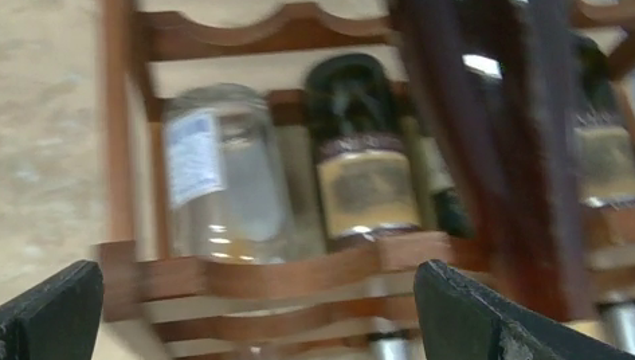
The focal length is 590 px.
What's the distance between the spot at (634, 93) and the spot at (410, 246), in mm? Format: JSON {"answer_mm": 535}
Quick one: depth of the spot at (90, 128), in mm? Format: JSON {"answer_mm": 512}
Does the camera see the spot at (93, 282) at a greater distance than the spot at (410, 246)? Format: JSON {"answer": false}
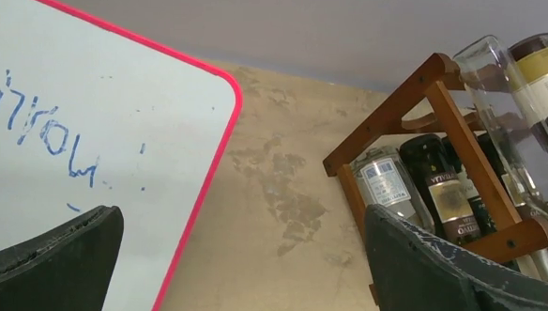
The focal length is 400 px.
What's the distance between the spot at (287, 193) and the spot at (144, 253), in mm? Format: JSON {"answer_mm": 291}
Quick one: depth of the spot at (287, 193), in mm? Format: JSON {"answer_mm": 616}
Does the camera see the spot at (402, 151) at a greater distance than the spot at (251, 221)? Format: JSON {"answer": true}
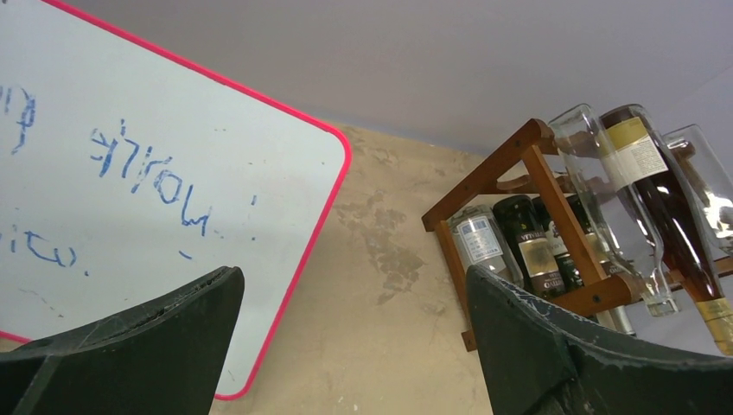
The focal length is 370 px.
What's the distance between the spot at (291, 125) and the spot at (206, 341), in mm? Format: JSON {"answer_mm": 222}
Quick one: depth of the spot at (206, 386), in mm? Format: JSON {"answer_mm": 116}
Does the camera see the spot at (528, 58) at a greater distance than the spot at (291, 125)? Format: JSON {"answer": true}
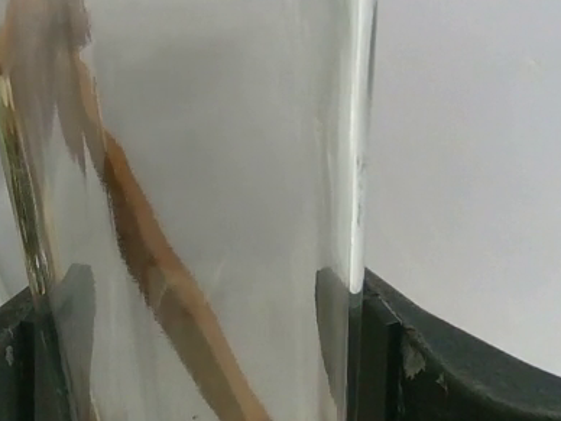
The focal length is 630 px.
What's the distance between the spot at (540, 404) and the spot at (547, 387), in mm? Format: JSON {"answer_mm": 11}
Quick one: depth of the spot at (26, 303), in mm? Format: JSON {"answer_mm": 109}
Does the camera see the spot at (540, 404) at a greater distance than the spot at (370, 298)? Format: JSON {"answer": false}
